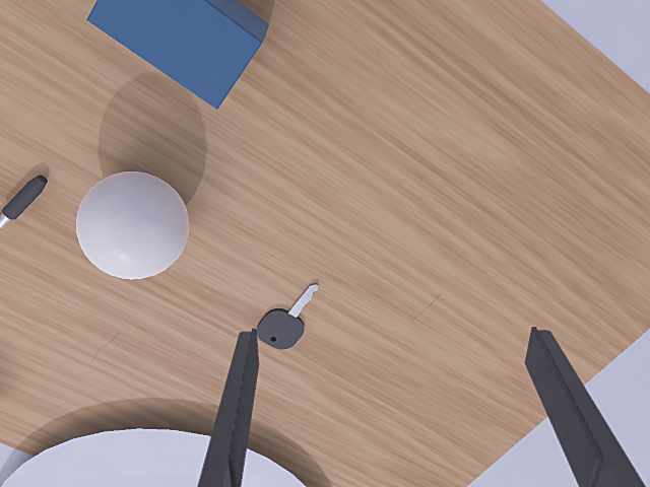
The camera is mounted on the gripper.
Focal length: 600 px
Question: Work out how far the surface at (505, 154) is from the camera's viewpoint. [mm]
Answer: Roughly 332 millimetres from the viewpoint.

Question: From the camera, how far is the block at (187, 39) in mm?
Answer: It's about 251 millimetres away.

Question: distance from camera to the ball at (132, 225) in mm?
Answer: The camera is 287 millimetres from the ball at (132, 225).

Question: How far from the camera would you say the key at (284, 323) is in mm?
Answer: I'd estimate 379 millimetres.

Question: Is the separation between the plug at (22, 200) and the camera under 230 millimetres? (Y/N)
Answer: N.

